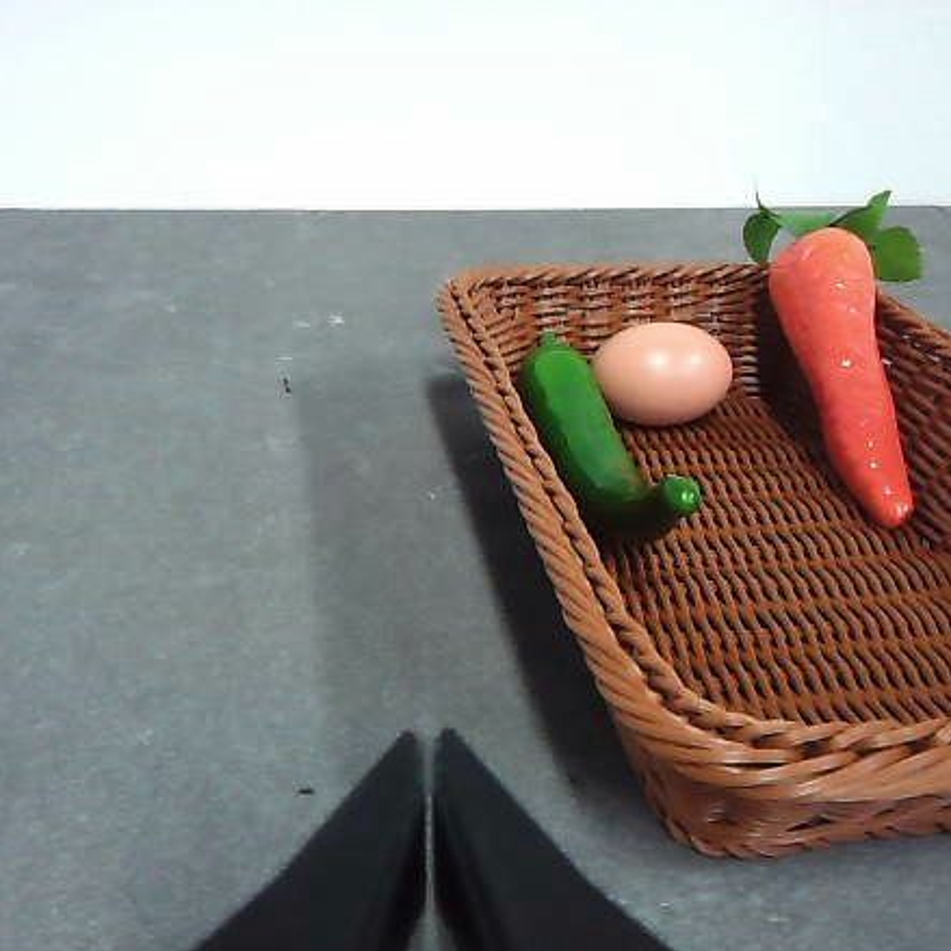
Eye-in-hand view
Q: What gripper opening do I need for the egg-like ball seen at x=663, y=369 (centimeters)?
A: My estimate is 5.9 cm.
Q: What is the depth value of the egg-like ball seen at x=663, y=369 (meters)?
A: Looks like 0.411 m.
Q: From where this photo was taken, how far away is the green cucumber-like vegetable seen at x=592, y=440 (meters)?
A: 0.361 m from the camera.
